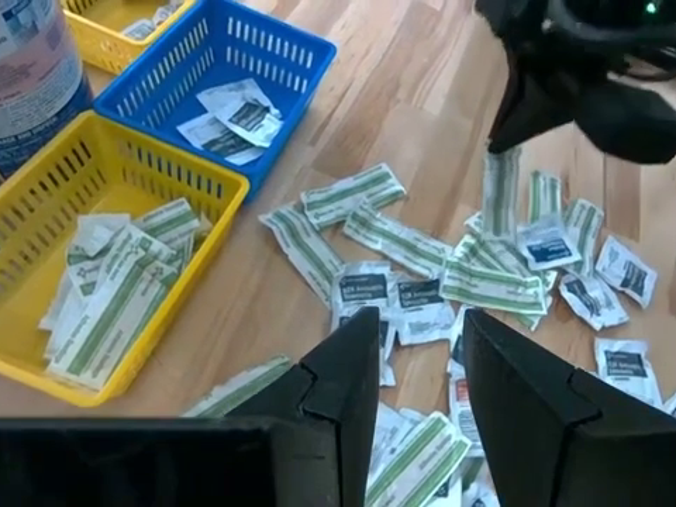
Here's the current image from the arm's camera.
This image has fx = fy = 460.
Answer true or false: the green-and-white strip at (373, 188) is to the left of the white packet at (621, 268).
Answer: True.
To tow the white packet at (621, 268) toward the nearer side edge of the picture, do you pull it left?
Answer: No.
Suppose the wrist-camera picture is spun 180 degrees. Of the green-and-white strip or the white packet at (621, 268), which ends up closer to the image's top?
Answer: The white packet.
